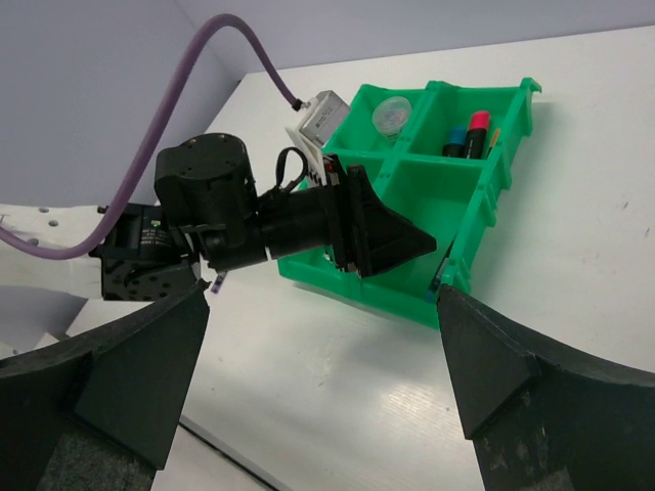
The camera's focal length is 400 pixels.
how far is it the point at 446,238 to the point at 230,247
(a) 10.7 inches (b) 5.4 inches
(a) 10.7 inches
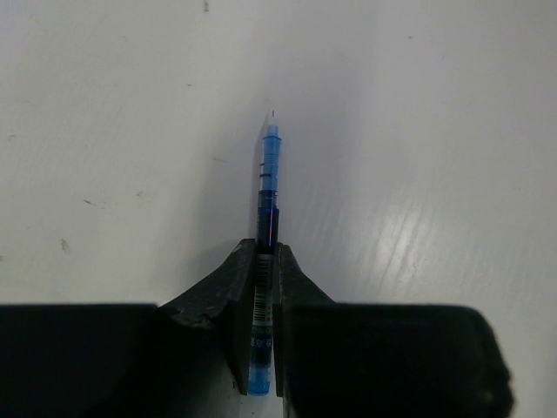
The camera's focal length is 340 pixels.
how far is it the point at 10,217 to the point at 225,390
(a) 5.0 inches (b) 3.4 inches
(a) 5.0 inches
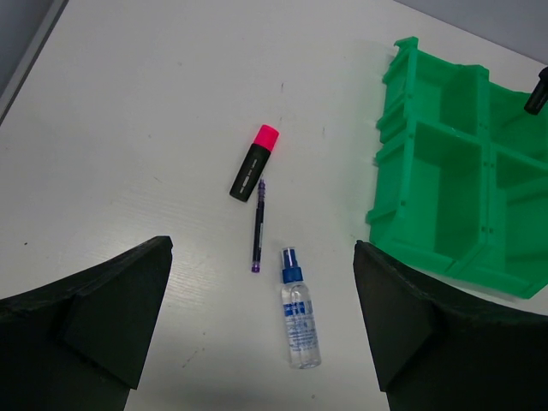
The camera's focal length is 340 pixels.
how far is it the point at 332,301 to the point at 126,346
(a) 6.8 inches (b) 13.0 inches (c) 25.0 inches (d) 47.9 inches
(b) 13.0 inches
